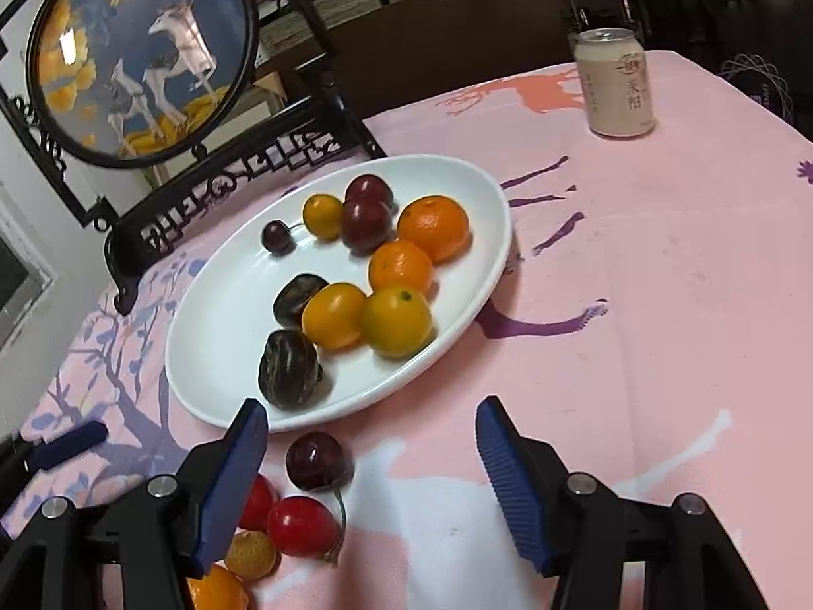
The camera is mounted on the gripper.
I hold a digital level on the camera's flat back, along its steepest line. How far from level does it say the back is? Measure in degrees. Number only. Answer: 49
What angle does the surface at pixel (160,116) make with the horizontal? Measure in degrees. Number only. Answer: 88
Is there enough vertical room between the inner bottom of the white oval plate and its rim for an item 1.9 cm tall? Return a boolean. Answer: True
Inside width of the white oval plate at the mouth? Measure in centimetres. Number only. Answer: 24.7
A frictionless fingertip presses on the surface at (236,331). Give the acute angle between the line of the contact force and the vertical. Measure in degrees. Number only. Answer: 7
